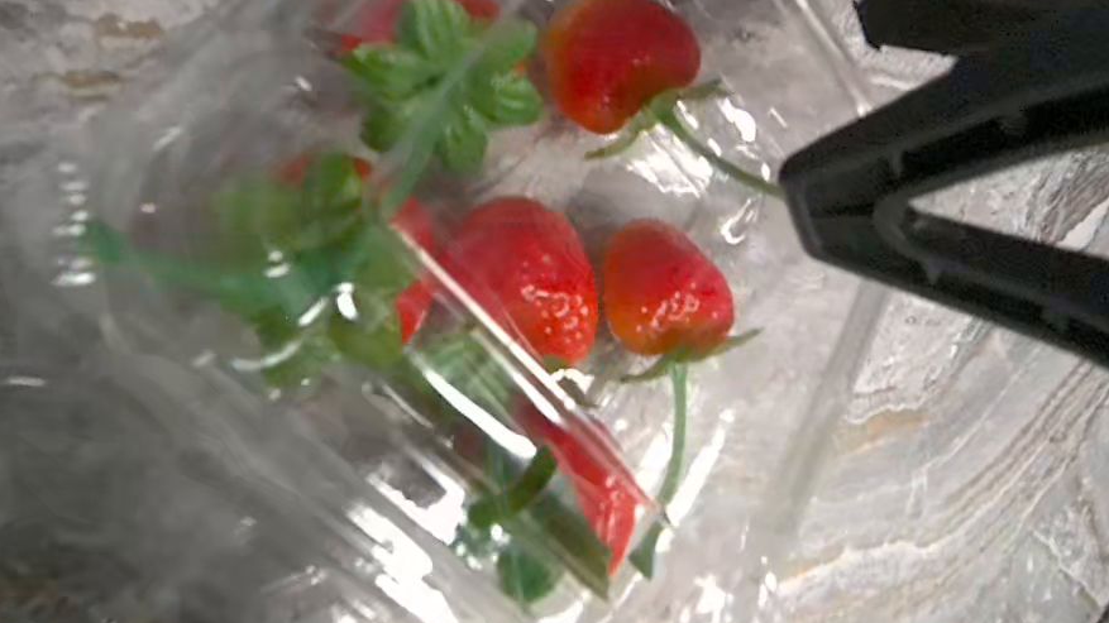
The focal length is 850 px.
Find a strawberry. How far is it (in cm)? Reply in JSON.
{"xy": [521, 259], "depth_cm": 12.5}
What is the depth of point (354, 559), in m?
0.13
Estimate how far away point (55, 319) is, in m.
0.11
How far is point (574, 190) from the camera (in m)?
0.15
